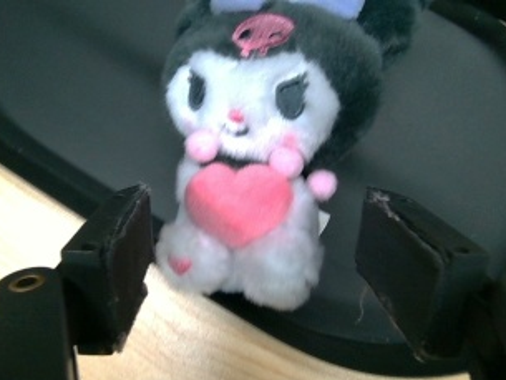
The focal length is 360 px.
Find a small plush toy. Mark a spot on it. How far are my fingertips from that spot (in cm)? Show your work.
Where the fingertips would meet: pixel (253, 219), depth ~ 11.2 cm
Small plush toy: pixel (272, 68), depth ~ 10.5 cm
Forward = object depth - fingertip depth = 10.5 - 11.2 = -0.7 cm
Right of the fingertips ~ 0.5 cm
Down from the fingertips ~ -4.5 cm
Total distance = sqrt(forward**2 + right**2 + down**2) = sqrt((-0.7)**2 + 0.5**2 + (-4.5)**2) = 4.6 cm
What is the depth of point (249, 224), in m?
0.10
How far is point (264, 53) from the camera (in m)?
0.11
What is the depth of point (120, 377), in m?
0.16
